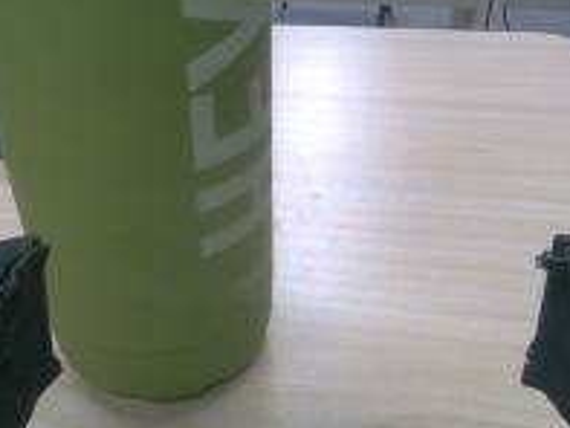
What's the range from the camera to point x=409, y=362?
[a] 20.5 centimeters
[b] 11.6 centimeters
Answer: [a]
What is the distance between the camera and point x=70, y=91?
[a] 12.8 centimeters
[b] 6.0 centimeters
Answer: [a]
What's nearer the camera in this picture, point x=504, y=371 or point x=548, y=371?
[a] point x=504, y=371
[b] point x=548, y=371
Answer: [b]
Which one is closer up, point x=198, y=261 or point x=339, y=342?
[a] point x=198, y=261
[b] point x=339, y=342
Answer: [a]
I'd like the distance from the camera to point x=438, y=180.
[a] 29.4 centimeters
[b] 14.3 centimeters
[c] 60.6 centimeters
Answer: [a]
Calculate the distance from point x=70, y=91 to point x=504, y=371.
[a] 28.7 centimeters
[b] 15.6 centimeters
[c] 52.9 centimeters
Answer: [b]
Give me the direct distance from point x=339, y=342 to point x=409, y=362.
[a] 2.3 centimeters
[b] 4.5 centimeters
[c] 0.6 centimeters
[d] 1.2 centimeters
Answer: [a]
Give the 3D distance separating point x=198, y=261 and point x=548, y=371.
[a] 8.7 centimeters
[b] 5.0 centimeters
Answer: [a]
